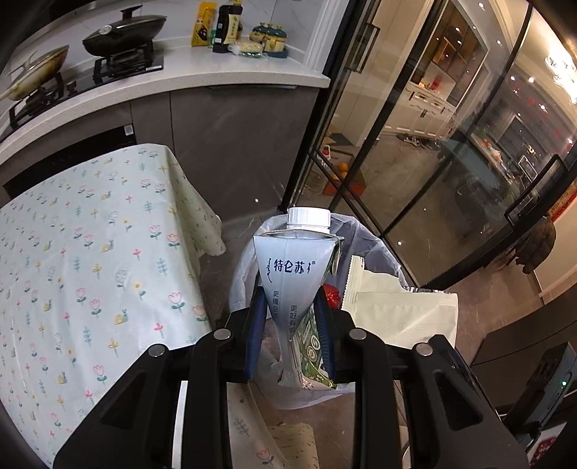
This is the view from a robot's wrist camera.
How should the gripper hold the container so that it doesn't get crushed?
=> Gently, by its sides.
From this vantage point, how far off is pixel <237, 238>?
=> That's 113.3cm.
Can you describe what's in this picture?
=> A black gripper holds a white container with a screw cap over a plastic-lined bin in a kitchen, next to a table with a flowery cloth, a counter with pans on a stove, and a glass door.
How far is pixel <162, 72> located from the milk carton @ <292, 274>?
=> About 67.9cm.
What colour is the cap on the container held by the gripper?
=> The cap is white.
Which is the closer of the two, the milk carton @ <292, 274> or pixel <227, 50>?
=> The milk carton @ <292, 274> is closer to the camera.
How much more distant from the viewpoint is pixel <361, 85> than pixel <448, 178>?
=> It's 16.7cm deeper.
